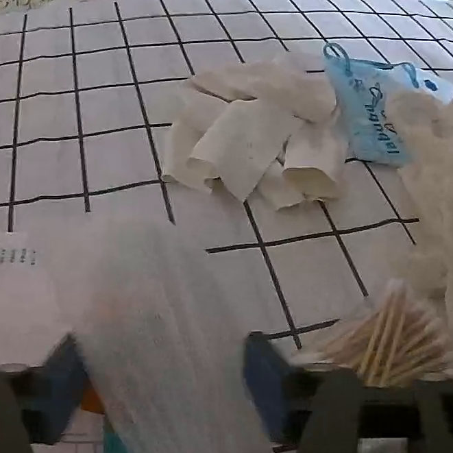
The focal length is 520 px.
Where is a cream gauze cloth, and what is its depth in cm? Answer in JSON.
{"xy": [260, 124], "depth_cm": 26.1}
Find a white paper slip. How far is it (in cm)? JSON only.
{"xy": [8, 319], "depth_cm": 17.6}
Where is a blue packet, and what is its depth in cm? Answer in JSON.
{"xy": [362, 84], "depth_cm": 29.5}
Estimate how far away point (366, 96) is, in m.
0.290
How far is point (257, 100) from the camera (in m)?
0.273
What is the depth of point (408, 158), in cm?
26.7
